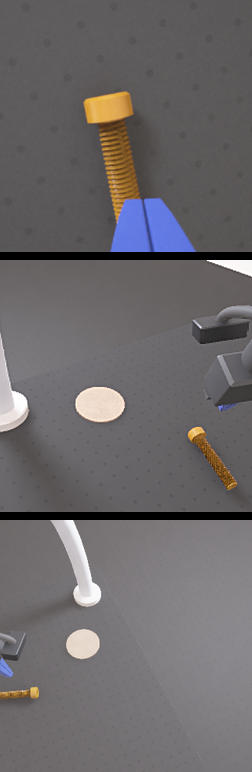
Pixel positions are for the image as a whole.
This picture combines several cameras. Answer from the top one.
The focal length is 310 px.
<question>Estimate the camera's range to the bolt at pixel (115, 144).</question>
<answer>20.2 centimetres.</answer>
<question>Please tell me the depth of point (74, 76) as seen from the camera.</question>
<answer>21.5 centimetres.</answer>
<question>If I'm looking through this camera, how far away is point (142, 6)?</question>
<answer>22.0 centimetres.</answer>
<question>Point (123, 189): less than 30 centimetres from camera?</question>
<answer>Yes.</answer>
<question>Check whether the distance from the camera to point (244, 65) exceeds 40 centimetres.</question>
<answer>No.</answer>
